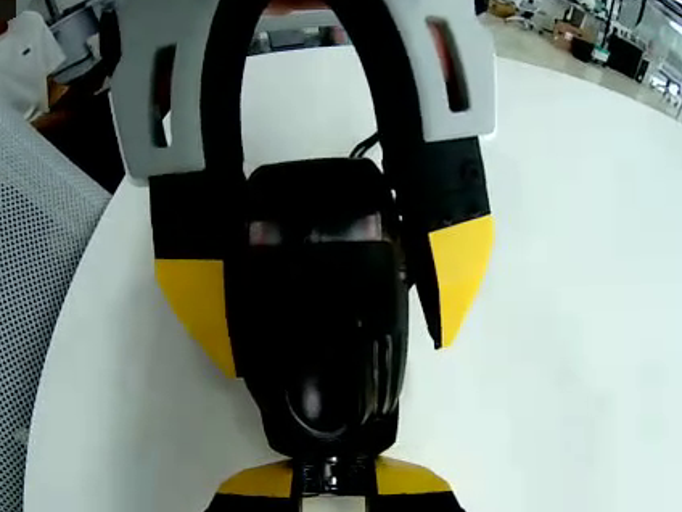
Operator: Tell me how far into the scene the point at column 95, row 441 sits, measured from the camera. Measure in m.
Robot: 0.115 m.
Operator: camera to the point at column 439, row 369 distance pls
Measure in m.
Robot: Its depth is about 0.135 m.
Operator: What's the camera's distance to the point at column 599, row 342 (m)?
Robot: 0.137 m from the camera.
Operator: the point at column 71, row 488 further than 0.061 m from cam
Answer yes or no.
Robot: yes
